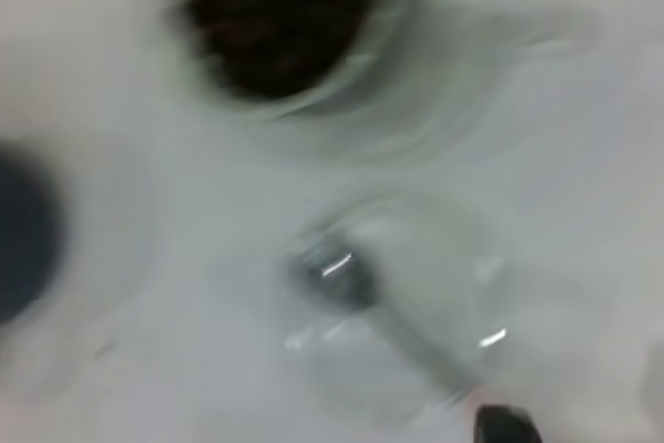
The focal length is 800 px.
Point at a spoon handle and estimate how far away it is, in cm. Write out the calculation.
Pixel: (442, 368)
Opposite edges: (380, 306), (469, 395)
Span in the image = √((469 - 380)² + (395 - 306)²) = 126 px
Physical span ≈ 4.4 cm
Distance = focal length · physical span / span in the image = 800 · 4.4 / 126 = 27.9 cm
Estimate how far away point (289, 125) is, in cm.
31.0
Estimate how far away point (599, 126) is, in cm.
26.0
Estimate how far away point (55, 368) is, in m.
0.359
